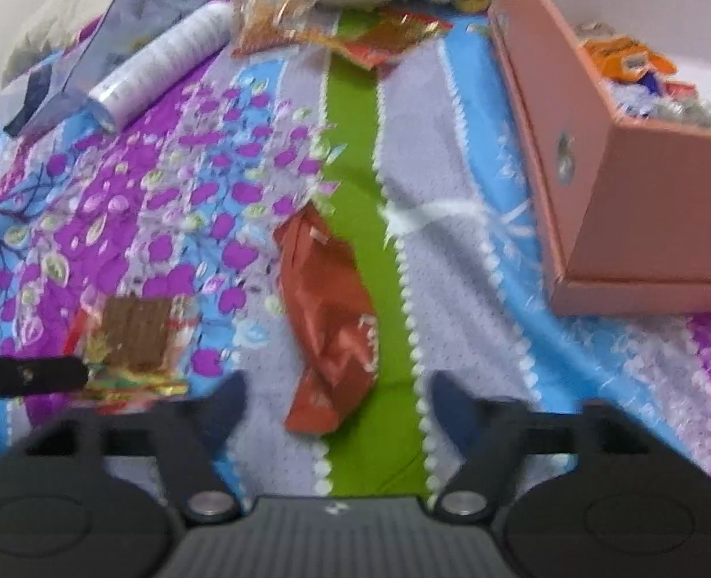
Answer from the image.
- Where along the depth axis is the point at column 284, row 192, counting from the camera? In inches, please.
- The camera sees the point at column 284, row 192 at a depth of 11.0 inches.
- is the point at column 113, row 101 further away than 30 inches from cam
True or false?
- false
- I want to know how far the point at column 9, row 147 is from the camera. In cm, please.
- From where the picture was taken, the point at column 9, row 147 is about 40.5 centimeters away.
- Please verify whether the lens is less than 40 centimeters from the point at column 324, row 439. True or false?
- true
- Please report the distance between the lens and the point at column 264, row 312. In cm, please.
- The estimated depth of the point at column 264, row 312 from the camera is 22.7 centimeters.
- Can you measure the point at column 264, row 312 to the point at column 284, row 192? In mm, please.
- The Euclidean distance from the point at column 264, row 312 to the point at column 284, row 192 measures 93 millimeters.
